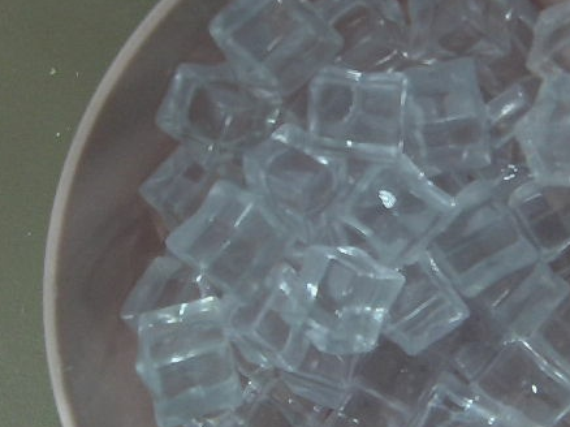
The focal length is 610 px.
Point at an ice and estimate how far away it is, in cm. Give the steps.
Pixel: (270, 33)
Edges: (237, 72), (307, 2)
Span in the image = √((307 − 237)² + (72 − 2)²) = 99 px
True span ≈ 2.5 cm
Distance = focal length × true span ÷ span in the image = 610 × 2.5 ÷ 99 = 15.4 cm
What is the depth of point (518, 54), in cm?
16.3
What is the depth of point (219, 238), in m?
0.162
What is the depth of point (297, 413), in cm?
17.9
